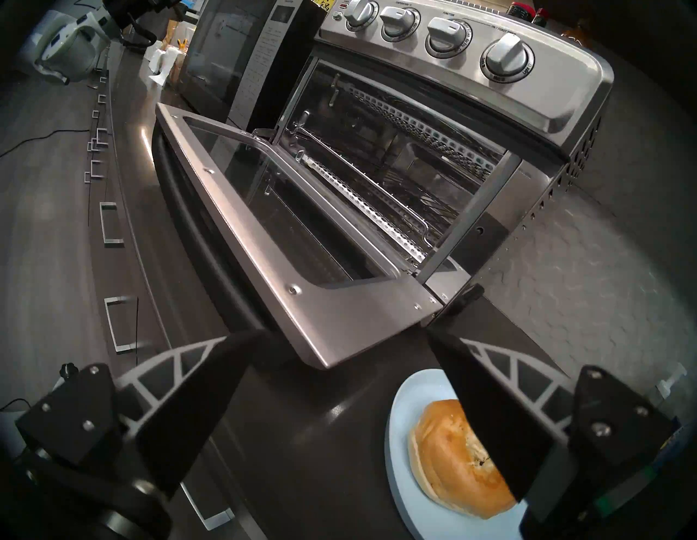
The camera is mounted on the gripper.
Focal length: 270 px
Q1. If I'm looking through this camera, how far away is pixel (109, 139)?
A1. 34.0 centimetres

Q2. If I'm looking through this camera, how far away is the bagel located at (441, 463)?
A2. 15.9 centimetres

Q3. If I'm looking through this camera, how far away is pixel (230, 214)?
A3. 18.6 centimetres

Q4. If I'm looking through this camera, how far away is pixel (312, 342)?
A4. 13.2 centimetres

Q5. If I'm looking through this camera, how far away is pixel (260, 500)?
A5. 12.2 centimetres

Q6. If I'm looking through this camera, how far away is pixel (539, 80)?
A6. 18.8 centimetres

Q7. what depth is pixel (348, 14) at
A7. 29.1 centimetres

